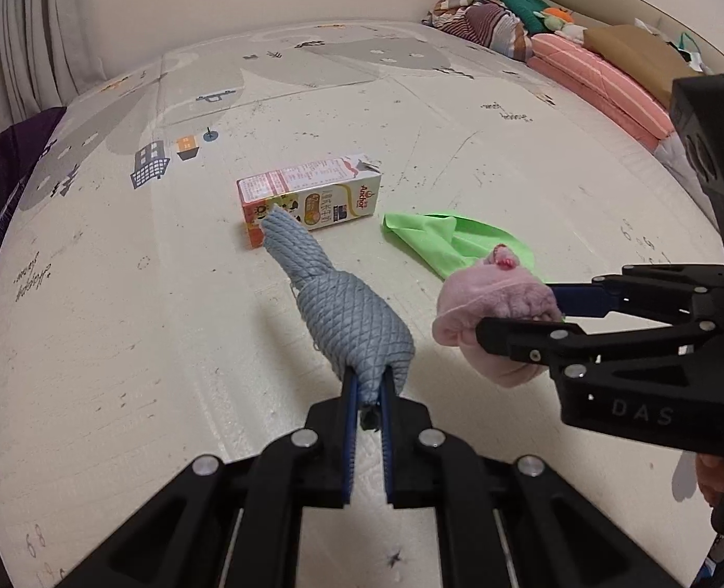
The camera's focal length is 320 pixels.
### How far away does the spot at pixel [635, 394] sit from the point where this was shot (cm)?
6.0 centimetres.

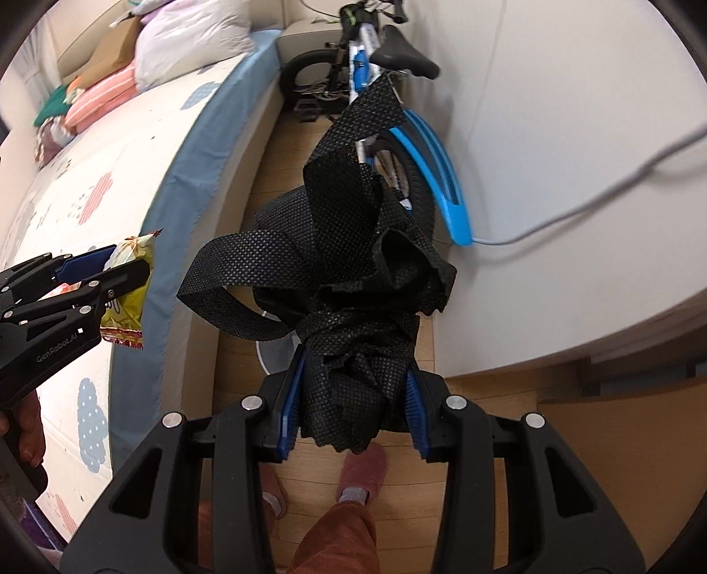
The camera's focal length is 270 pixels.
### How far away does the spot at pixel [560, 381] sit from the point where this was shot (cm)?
66.0 centimetres.

